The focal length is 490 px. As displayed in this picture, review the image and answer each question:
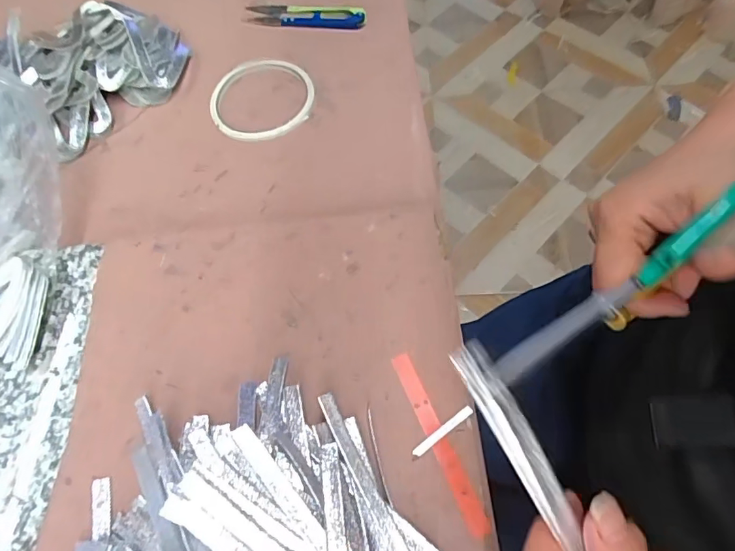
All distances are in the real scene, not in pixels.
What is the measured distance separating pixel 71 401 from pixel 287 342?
0.432 feet

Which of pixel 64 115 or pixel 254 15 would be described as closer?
pixel 64 115

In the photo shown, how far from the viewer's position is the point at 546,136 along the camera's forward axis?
4.404 ft

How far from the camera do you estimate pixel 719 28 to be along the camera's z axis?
1337 millimetres

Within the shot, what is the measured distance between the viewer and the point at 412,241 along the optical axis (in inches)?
12.71

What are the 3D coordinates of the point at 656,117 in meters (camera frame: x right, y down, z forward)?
(0.792, -0.432, 1.337)

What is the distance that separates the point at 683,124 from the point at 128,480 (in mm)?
1497

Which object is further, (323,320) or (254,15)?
(254,15)

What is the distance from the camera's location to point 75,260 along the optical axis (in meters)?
0.332

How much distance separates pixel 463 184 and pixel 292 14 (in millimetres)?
831

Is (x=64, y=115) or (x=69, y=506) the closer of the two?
(x=69, y=506)

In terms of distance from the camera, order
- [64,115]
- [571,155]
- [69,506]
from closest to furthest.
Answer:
1. [69,506]
2. [64,115]
3. [571,155]

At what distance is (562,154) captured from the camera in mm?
1336

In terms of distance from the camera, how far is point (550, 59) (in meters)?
1.425

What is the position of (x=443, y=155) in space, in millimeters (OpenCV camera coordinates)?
(205, -322, 1312)

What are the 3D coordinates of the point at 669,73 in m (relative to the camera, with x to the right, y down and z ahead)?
(0.844, -0.565, 1.362)

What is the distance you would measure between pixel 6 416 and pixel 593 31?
167.2 centimetres

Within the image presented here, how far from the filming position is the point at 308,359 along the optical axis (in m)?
0.290

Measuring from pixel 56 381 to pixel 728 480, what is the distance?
37.9cm

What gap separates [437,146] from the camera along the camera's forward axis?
4.283ft

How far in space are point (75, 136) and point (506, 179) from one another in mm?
1018

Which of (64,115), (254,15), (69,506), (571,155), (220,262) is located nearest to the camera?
(69,506)

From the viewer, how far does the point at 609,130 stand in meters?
1.333
